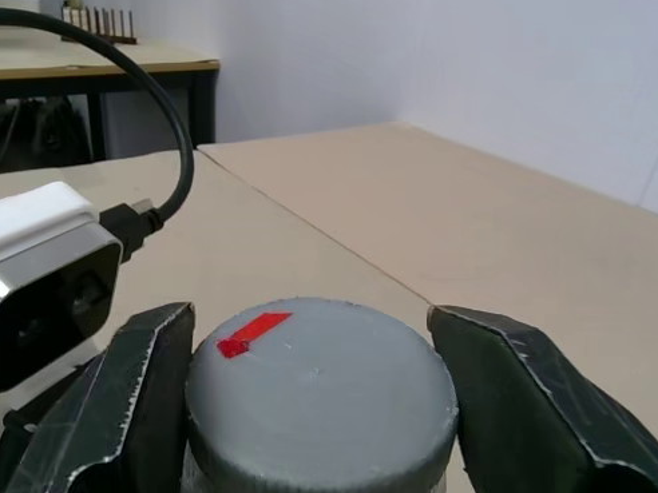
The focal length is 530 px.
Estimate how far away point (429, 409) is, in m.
0.08
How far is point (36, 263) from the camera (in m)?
0.13
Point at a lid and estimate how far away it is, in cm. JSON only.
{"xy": [320, 406], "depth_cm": 8.2}
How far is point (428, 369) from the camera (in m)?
0.09
